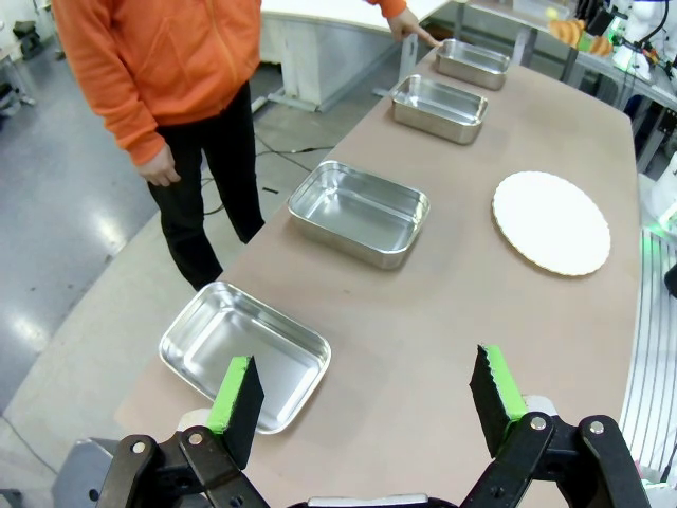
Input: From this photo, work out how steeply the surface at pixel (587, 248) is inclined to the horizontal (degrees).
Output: 8
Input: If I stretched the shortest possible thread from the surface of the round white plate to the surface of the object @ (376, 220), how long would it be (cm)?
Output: 12.0
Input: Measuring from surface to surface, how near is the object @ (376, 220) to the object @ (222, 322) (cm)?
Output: 12.7
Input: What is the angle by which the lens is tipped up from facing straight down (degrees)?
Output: 36
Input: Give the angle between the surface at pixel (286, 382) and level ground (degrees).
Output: 2
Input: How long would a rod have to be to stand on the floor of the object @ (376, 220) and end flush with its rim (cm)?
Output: 4.7
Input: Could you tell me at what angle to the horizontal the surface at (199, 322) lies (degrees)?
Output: 69
